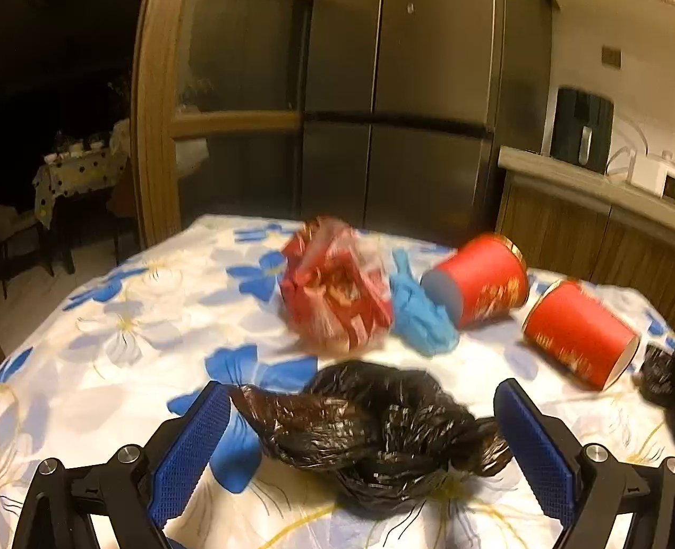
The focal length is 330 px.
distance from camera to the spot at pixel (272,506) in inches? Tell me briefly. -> Maybe 4.6 inches.
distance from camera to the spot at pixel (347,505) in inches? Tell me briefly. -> Maybe 4.8 inches.
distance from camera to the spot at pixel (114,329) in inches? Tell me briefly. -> Maybe 8.5 inches.
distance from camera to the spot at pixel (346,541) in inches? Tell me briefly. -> Maybe 4.1 inches.
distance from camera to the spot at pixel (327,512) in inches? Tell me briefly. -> Maybe 4.6 inches.
